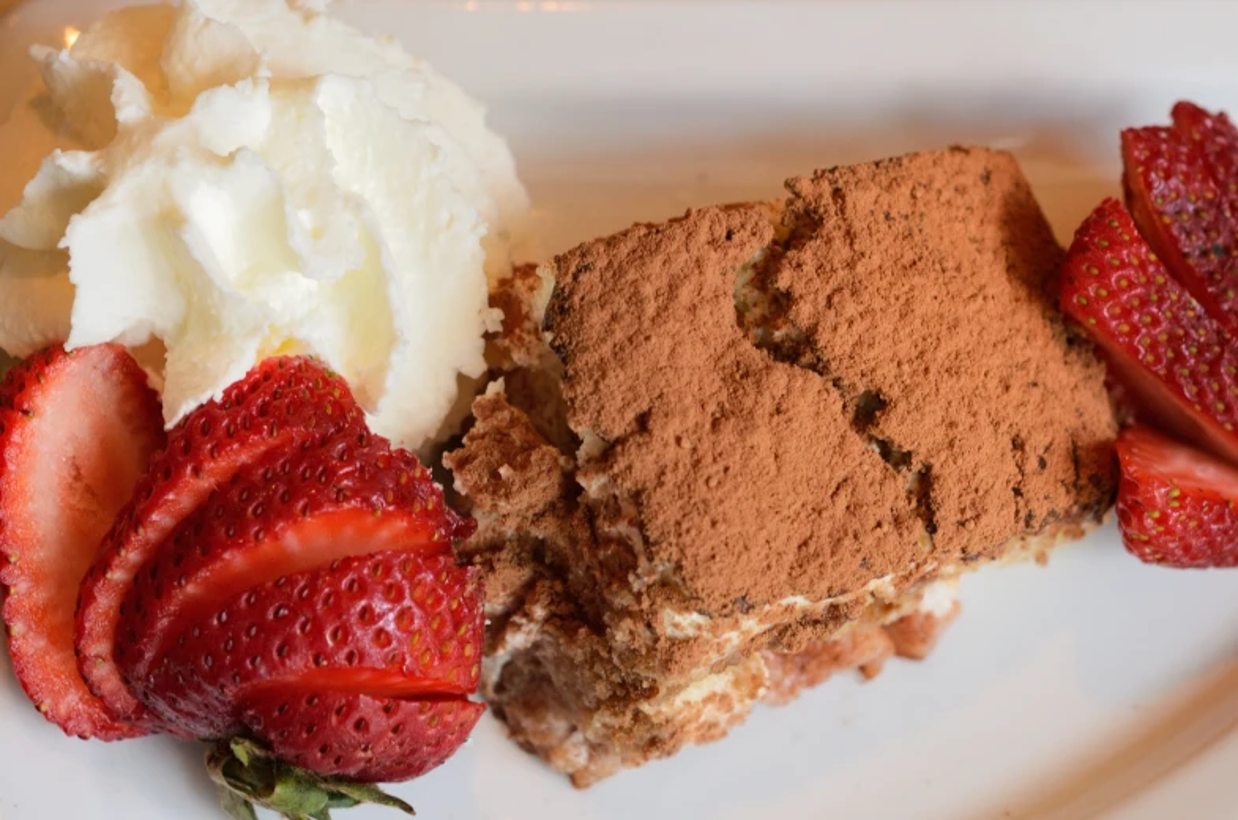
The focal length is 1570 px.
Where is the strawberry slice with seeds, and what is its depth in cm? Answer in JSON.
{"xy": [190, 481], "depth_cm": 17.3}
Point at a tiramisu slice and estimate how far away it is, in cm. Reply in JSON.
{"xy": [773, 451], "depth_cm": 18.2}
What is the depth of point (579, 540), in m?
0.189
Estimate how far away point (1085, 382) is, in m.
0.201
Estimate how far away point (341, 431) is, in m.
0.177
